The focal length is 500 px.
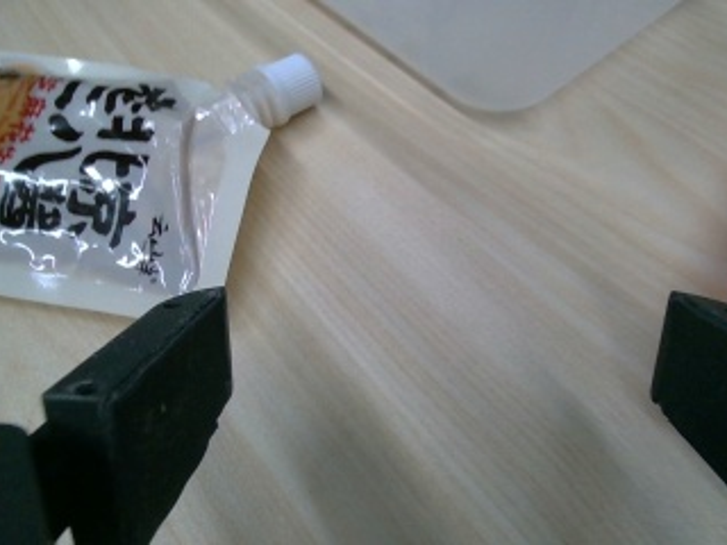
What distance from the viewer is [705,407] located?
0.249ft

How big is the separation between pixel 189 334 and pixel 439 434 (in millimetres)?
66

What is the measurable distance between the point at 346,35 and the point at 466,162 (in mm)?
78

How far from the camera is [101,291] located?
0.137m

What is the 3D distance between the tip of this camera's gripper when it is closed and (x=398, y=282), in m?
0.025

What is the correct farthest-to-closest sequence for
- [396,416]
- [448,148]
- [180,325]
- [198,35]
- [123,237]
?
[198,35]
[448,148]
[123,237]
[396,416]
[180,325]

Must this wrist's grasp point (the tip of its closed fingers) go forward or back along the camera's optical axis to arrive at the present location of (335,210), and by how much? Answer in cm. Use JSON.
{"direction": "forward", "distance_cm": 3.8}

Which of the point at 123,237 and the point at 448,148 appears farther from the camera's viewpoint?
the point at 448,148

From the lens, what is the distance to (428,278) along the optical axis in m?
0.136

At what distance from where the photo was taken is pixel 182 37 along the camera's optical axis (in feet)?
0.648

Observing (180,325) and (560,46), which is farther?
(560,46)

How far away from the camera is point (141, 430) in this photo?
2.46 inches

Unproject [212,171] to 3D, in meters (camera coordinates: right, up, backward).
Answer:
(-0.042, 0.028, -0.141)

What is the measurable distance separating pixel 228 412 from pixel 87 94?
4.25 inches

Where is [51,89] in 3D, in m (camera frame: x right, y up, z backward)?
(-0.097, 0.057, -0.159)

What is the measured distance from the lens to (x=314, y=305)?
0.134 metres

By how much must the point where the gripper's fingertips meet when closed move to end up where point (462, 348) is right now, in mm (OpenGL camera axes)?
(10, -13, -13)

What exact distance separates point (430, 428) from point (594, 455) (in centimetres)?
3.8

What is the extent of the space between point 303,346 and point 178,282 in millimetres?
38

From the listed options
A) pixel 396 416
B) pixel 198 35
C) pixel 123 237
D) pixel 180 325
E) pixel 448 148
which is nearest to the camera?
pixel 180 325

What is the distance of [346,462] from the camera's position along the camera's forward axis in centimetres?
11.3

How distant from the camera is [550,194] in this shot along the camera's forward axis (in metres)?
0.146

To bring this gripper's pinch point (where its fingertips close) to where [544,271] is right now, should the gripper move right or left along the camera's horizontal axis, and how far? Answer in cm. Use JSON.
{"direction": "right", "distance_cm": 3.4}

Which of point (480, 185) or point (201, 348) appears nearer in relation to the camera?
point (201, 348)

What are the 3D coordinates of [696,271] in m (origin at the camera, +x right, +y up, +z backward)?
(0.091, 0.000, -0.129)

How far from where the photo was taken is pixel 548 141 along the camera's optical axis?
0.513ft

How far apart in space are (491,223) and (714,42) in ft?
0.395
